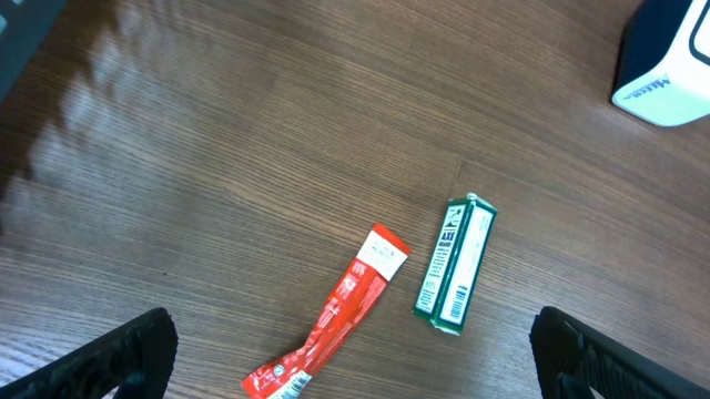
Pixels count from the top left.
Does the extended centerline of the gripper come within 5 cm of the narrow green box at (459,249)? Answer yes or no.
No.
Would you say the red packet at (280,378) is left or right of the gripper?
Left.
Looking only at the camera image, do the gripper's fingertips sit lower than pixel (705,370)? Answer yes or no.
No.
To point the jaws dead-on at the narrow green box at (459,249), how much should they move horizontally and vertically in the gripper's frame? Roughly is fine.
Right: 8 cm / down: 7 cm.
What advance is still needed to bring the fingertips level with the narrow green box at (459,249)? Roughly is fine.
15 cm.
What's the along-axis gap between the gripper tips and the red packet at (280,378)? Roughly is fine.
9 cm.
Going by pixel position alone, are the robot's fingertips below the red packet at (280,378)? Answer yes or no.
No.
